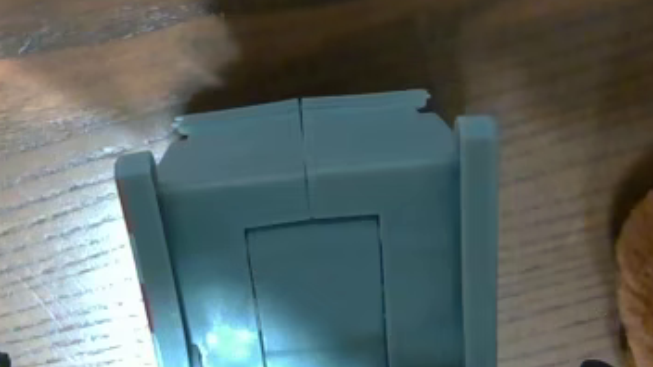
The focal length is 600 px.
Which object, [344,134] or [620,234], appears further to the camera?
[620,234]

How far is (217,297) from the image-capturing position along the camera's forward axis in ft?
0.31

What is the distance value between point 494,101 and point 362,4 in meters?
0.04

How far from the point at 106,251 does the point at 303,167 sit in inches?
2.97

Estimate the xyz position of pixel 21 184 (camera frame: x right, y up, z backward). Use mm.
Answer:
(-73, 0, -138)

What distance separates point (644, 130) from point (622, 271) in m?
0.03

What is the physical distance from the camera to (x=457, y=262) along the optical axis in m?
0.10

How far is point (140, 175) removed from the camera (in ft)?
0.29

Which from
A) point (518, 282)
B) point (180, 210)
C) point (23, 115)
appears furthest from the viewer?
point (518, 282)

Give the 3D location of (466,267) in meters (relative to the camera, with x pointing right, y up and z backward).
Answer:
(0.022, -0.013, -0.096)

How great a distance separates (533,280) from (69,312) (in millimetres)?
119

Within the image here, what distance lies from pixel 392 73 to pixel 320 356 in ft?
0.22

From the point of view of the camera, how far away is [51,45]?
12.8cm

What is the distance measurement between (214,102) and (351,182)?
0.06 meters

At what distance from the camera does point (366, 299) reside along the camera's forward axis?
0.10 metres

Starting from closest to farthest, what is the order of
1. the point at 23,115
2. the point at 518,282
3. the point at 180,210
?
the point at 180,210 → the point at 23,115 → the point at 518,282

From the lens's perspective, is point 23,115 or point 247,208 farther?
point 23,115

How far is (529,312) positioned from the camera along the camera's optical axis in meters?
0.16

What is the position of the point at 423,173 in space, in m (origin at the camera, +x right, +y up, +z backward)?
(0.015, 0.002, -0.093)

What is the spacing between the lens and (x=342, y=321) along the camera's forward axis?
9.8cm

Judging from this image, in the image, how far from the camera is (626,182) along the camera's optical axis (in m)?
0.15

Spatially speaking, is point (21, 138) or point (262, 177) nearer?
point (262, 177)

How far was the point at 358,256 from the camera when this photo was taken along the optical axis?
0.10 metres
